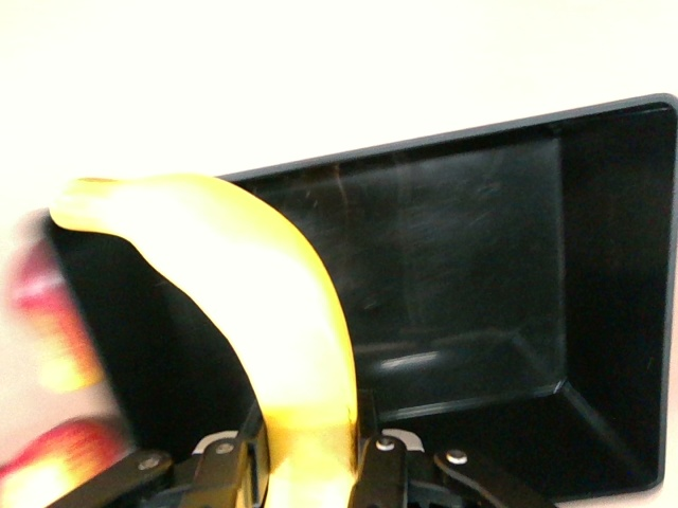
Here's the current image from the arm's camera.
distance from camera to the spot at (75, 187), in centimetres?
11.7 centimetres.
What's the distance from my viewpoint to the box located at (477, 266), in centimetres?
31.4 centimetres.
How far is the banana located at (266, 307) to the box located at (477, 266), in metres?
0.239 metres.
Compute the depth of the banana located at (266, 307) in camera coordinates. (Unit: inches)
4.3 inches.
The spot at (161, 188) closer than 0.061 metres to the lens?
Nope.
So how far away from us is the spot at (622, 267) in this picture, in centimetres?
25.9 centimetres.
